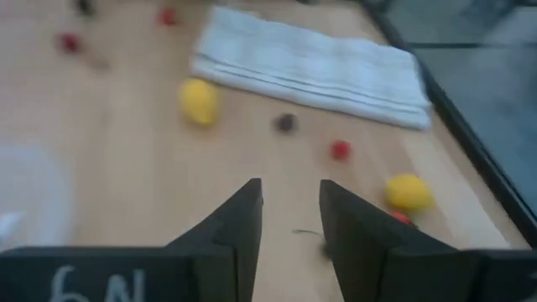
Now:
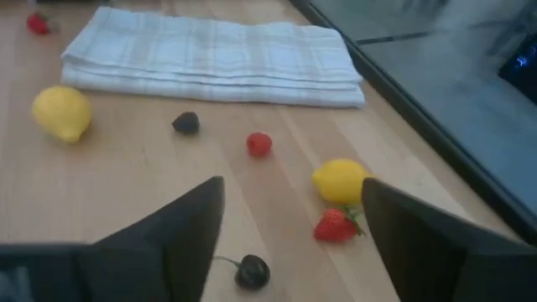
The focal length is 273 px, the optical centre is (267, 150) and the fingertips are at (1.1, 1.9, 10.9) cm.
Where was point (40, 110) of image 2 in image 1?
[187, 97]
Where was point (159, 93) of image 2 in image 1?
[264, 93]
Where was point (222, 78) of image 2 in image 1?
[314, 87]
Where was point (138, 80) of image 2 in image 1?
[249, 79]
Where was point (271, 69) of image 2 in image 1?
[354, 84]
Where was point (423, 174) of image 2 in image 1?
[470, 196]
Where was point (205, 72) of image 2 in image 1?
[300, 80]
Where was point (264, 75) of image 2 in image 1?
[348, 90]
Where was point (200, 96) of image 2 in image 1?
[296, 100]
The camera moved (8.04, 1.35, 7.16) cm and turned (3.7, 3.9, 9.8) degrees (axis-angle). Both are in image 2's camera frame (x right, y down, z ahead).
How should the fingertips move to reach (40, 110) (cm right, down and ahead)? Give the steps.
Same point in image 1: (187, 97)
Lens distortion: small
Corrected for the turn = (187, 97) rotated by (-3.7, -3.9, -9.8) degrees = (161, 130)
Disparity in x = 161 - 40 = 121 px
Pixels from centre = 161 - 267 = -106 px
Depth = (focal length · move right - pixels from centre · move ahead) / disparity = (273 · 8.04 - (-106) · 7.16) / 121 = (2194.92 - (-758.96)) / 121 = 2953.88 / 121 = 24.4 cm
Right of the camera ≈ -20.6 cm
Down from the camera ≈ -3.7 cm
Offset = (right, down, depth) - fingertips = (-20.6, -3.7, 24.4) - (1.1, 1.9, 10.9) = (-21.7, -5.6, 13.5) cm
Would closing now pinch that exact spot? no
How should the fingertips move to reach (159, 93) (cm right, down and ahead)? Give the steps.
Same point in image 1: (264, 93)
Lens distortion: small
Corrected for the turn = (264, 93) rotated by (-3.7, -3.9, -9.8) degrees = (237, 114)
Disparity in x = 237 - 159 = 78 px
Pixels from centre = 237 - 267 = -30 px
Depth = (focal length · move right - pixels from centre · move ahead) / disparity = (273 · 8.04 - (-30) · 7.16) / 78 = (2194.92 - (-214.8)) / 78 = 2409.72 / 78 = 30.9 cm
Right of the camera = (x - centre x) · depth / focal length = (159 - 267) · 30.9 / 273 = -12.2 cm
Down from the camera = (y - centre y) · depth / focal length = (93 - 150) · 30.9 / 273 = -6.5 cm
Offset = (right, down, depth) - fingertips = (-12.2, -6.5, 30.9) - (1.1, 1.9, 10.9) = (-13.3, -8.4, 20.0) cm
Would closing now pinch that exact spot? no
